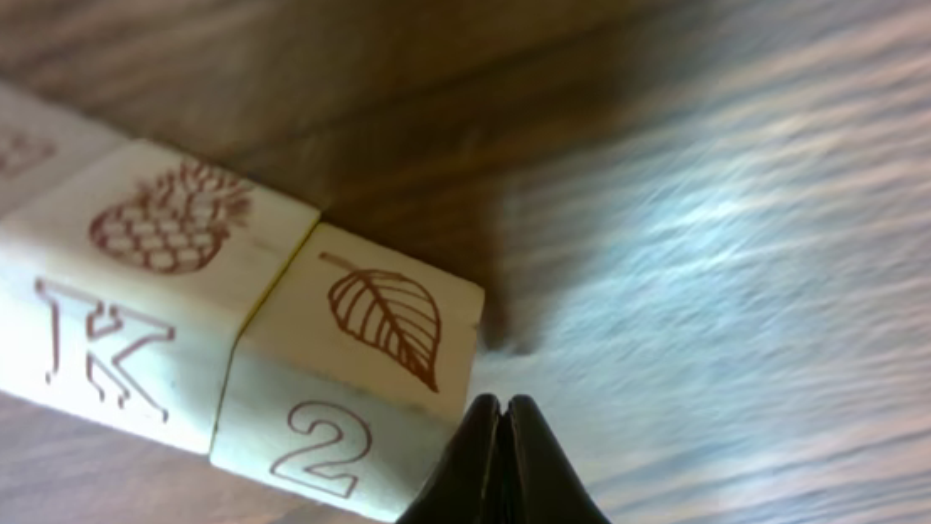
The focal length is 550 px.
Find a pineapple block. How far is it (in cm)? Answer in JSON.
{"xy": [135, 262], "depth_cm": 7.3}
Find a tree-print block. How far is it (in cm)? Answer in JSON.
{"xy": [34, 142], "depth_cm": 8.1}
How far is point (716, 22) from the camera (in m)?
0.073
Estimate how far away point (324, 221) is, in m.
0.093
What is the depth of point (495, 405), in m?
0.089
